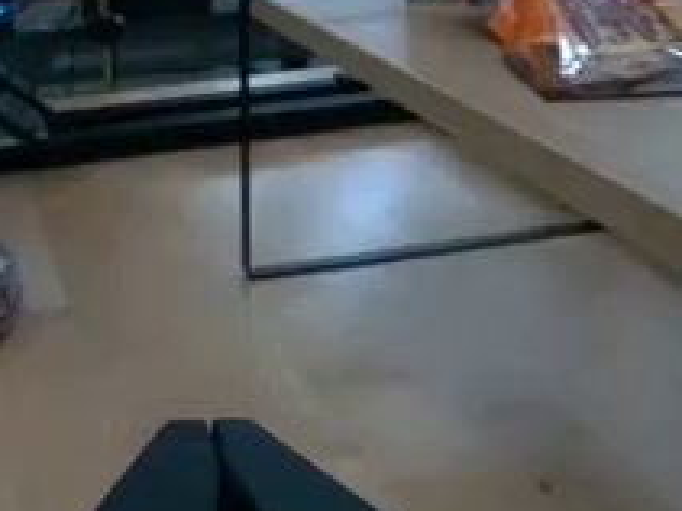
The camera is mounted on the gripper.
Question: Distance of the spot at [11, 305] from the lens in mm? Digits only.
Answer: 485

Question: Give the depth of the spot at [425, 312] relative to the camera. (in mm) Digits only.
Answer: 516

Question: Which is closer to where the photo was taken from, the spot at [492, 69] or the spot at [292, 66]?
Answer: spot at [492, 69]

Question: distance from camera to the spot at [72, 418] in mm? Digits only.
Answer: 415

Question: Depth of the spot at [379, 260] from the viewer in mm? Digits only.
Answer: 568

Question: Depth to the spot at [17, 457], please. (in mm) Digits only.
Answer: 388

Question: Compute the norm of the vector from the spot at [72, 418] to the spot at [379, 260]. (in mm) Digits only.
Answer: 209

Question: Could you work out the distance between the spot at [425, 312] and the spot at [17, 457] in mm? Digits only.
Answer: 212

